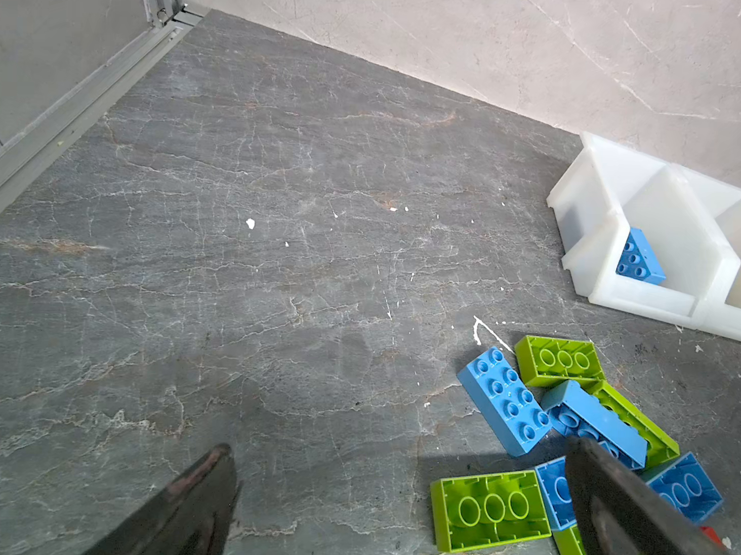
Question: Is the green brick near (x=553, y=360) less or more of a hazard to an arm working on the left side of the view than to one on the right?
Answer: Less

Question: Suppose a fan blew on the blue brick near (x=519, y=421) from the side that faces the centre of the picture. Which way would it get pushed, right or left?
Answer: Right

